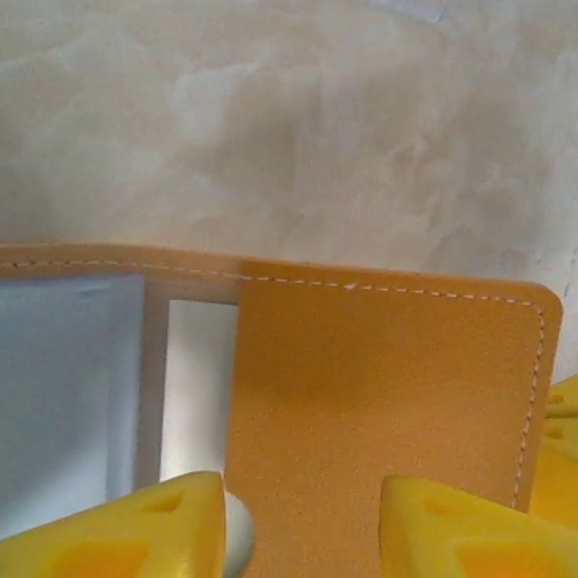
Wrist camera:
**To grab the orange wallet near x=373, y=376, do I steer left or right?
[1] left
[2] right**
2

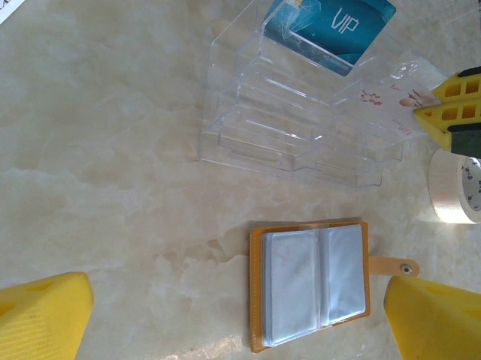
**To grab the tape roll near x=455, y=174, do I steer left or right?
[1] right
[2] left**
1

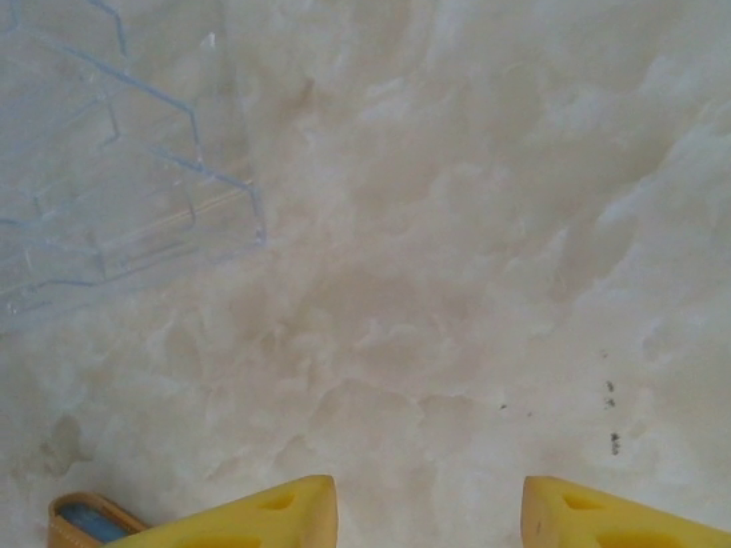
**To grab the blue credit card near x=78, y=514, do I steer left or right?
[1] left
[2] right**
1

